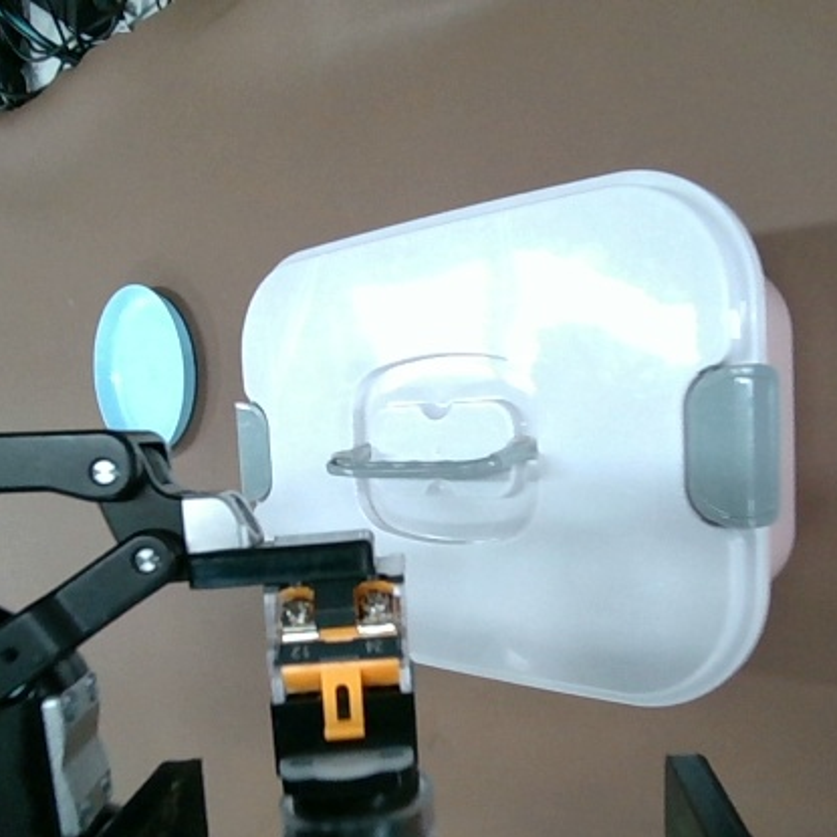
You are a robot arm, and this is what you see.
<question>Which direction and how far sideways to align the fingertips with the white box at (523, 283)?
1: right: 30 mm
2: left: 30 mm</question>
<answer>1</answer>
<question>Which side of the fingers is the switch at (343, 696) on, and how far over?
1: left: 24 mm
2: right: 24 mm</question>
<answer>1</answer>
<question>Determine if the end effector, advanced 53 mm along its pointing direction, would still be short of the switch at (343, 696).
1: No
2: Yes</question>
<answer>1</answer>
